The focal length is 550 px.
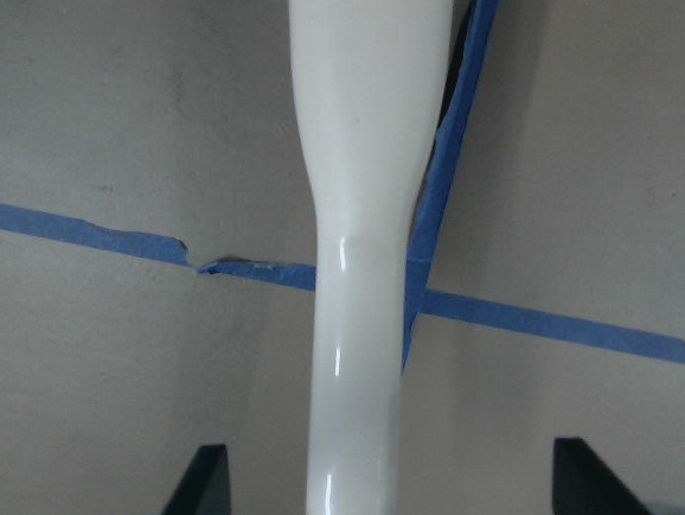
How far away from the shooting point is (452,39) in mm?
173

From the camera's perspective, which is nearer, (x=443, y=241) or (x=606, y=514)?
(x=606, y=514)

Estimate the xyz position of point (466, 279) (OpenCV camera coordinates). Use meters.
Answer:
(0.045, 0.008, 0.200)

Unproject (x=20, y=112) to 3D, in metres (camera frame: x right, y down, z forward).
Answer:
(-0.111, -0.050, 0.189)

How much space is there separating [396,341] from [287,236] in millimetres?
76

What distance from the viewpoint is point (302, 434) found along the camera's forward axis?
227mm

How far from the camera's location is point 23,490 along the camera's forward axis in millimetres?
244

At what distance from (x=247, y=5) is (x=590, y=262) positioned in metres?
0.146

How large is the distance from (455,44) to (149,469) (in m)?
0.207

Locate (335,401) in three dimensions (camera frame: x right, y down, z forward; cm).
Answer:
(-0.2, 3.5, 13.4)

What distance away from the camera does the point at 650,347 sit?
0.672 ft

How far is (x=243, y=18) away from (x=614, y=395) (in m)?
0.192

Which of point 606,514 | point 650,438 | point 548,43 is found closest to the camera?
point 606,514

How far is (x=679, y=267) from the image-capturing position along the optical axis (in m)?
0.194

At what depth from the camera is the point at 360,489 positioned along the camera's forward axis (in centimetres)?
13.4

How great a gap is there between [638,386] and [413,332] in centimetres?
9.0

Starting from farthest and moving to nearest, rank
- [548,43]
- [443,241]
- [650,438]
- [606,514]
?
[650,438] > [443,241] > [548,43] > [606,514]

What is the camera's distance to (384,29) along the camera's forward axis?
124mm

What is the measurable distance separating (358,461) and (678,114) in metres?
0.149

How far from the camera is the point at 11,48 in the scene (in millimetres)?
183

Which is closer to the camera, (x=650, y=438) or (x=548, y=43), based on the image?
(x=548, y=43)

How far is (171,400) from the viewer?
0.225 metres
